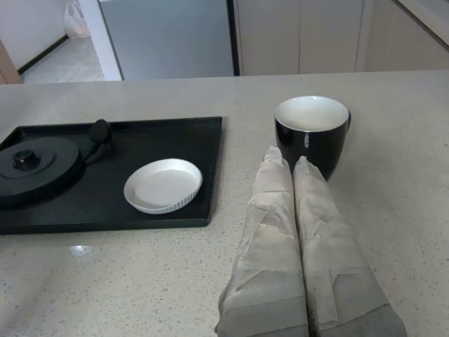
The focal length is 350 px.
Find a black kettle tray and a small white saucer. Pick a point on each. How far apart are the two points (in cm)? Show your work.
Black kettle tray: pixel (184, 140), depth ≈ 52.9 cm
Small white saucer: pixel (162, 185), depth ≈ 44.6 cm
Offset across the image ≈ 7.1 cm
Depth offset = 52.9 - 44.6 = 8.3 cm
Straight-line distance = √(offset across the image² + depth offset²) = √(7.1² + 8.3²) = 10.9 cm
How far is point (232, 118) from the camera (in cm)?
57.4
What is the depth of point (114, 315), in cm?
32.1
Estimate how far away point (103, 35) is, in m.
1.572
